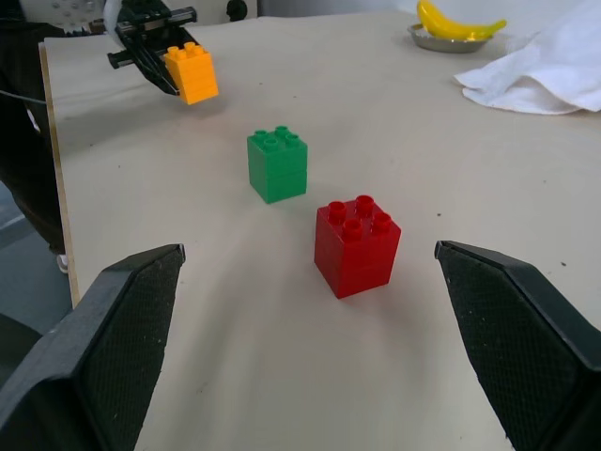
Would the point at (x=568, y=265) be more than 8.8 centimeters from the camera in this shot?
yes
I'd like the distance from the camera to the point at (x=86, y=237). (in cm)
22.7 centimeters
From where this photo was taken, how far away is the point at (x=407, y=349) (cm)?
16.2 centimeters
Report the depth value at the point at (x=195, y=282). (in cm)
19.5 centimeters
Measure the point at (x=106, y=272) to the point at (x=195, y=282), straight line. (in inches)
4.8 inches
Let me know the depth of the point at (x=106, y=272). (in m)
0.075 meters
